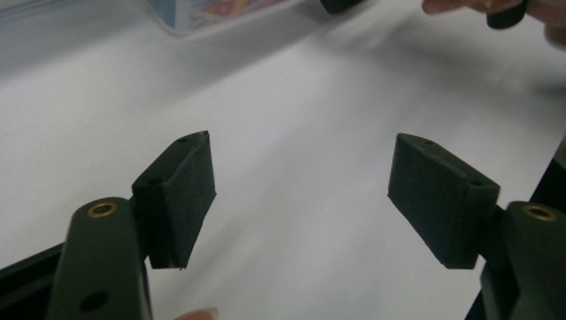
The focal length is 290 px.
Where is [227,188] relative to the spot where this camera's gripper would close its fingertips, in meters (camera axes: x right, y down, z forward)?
(-0.035, 0.020, 0.049)

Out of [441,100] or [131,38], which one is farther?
[441,100]

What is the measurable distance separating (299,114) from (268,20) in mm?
88

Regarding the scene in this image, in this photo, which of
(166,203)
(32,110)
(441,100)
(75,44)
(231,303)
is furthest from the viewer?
(441,100)

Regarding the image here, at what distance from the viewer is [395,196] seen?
0.104 metres

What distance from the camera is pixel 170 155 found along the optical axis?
8.6 centimetres

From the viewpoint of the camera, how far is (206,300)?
0.130 meters

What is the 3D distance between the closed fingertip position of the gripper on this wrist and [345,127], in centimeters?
9.5

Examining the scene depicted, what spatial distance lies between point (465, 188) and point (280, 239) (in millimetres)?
97

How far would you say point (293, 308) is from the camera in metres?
0.137

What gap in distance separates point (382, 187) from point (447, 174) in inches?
4.02

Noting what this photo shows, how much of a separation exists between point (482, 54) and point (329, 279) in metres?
0.259

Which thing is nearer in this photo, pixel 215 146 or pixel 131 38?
pixel 215 146

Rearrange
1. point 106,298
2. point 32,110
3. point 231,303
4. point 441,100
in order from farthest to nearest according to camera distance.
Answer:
point 441,100, point 32,110, point 231,303, point 106,298

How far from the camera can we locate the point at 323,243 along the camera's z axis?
0.155 meters

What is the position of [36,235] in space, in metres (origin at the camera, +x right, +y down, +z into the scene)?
(-0.110, 0.034, 0.128)

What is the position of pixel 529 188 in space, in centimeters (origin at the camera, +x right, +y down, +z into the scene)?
(17.7, 2.0, 20.7)

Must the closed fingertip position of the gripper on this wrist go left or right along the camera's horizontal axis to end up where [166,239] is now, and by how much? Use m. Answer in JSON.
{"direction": "left", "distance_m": 0.035}

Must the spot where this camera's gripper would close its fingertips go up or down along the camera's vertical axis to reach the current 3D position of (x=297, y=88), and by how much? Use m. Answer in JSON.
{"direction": "up", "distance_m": 0.045}

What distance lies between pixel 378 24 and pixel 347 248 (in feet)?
0.651

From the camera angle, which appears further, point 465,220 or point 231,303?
point 231,303

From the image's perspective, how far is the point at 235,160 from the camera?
16.5 centimetres

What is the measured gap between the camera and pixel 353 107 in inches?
7.99

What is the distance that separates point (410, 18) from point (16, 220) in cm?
32.1

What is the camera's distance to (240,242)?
5.74 inches

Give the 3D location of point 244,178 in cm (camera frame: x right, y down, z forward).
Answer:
(-2.1, 1.0, 16.2)

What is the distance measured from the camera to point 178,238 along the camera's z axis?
77mm
